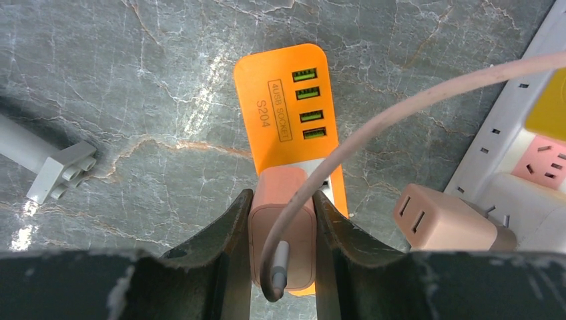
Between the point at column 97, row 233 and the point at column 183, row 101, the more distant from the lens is the point at column 97, row 233.
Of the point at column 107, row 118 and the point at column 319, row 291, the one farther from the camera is the point at column 107, row 118.
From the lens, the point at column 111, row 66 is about 6.8 in away.
